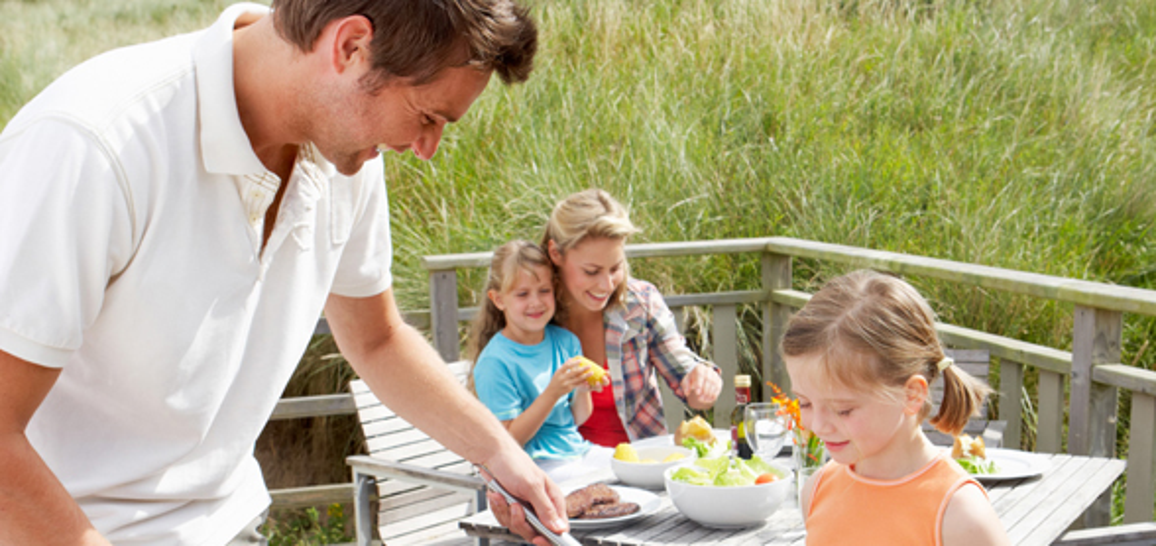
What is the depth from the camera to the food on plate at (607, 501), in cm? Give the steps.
Opposite edges: (566, 509), (638, 504)
True size across the line of sight ≈ 15.4 cm
Apparent size = √((638 − 566)² + (509 − 504)²) = 72 px
Focal length ≈ 1030 px
Distance = focal length × true size / apparent size = 1030 × 15.4 / 72 = 220.3 cm
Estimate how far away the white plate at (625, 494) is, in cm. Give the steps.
Opposite edges: (569, 521), (659, 496)
True size across the line of sight ≈ 20.8 cm
Apparent size = √((659 − 569)² + (521 − 496)²) = 93 px
Distance = focal length × true size / apparent size = 1030 × 20.8 / 93 = 230.4 cm
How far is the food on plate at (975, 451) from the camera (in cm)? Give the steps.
Opposite edges: (955, 438), (997, 472)
True size across the line of sight ≈ 13.1 cm
Apparent size = √((997 − 955)² + (472 − 438)²) = 54 px
Distance = focal length × true size / apparent size = 1030 × 13.1 / 54 = 249.9 cm
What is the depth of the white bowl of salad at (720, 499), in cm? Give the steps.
Opposite edges: (666, 491), (789, 492)
True size across the line of sight ≈ 26.0 cm
Apparent size = √((789 − 666)² + (492 − 491)²) = 123 px
Distance = focal length × true size / apparent size = 1030 × 26.0 / 123 = 217.7 cm
